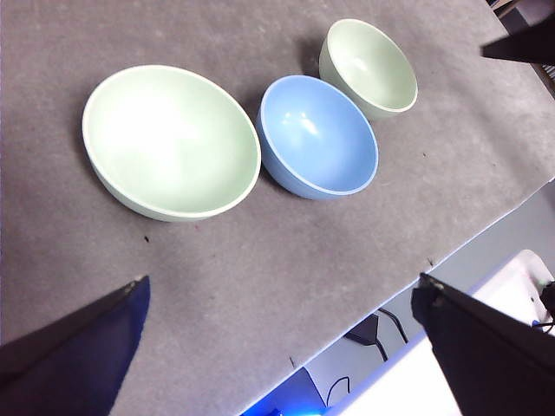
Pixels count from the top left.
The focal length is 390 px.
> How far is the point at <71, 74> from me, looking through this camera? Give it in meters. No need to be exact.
0.35
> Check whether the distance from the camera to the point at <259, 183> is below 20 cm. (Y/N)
N.
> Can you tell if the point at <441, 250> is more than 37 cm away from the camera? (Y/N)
Y.
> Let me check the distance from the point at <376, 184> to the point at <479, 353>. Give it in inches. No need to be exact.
16
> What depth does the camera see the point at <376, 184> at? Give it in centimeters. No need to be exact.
48
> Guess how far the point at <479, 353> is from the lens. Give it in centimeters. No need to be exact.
8
